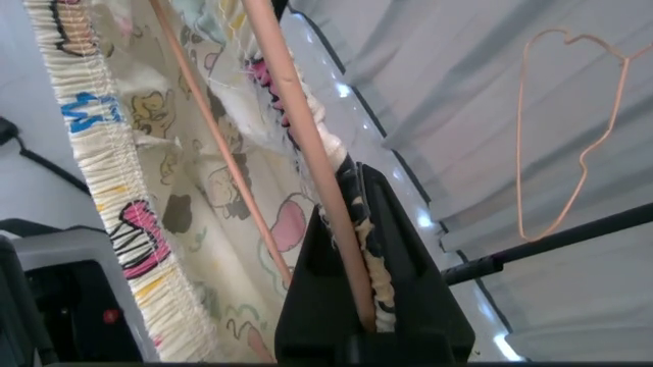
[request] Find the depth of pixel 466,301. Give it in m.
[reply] 1.416m.
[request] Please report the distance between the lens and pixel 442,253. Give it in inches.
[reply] 58.2in.
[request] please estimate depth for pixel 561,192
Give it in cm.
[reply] 108.1cm.
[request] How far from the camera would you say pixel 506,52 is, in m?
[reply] 1.142m.
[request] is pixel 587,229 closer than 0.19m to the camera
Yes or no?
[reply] No.
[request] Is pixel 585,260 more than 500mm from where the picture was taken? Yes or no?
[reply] Yes.
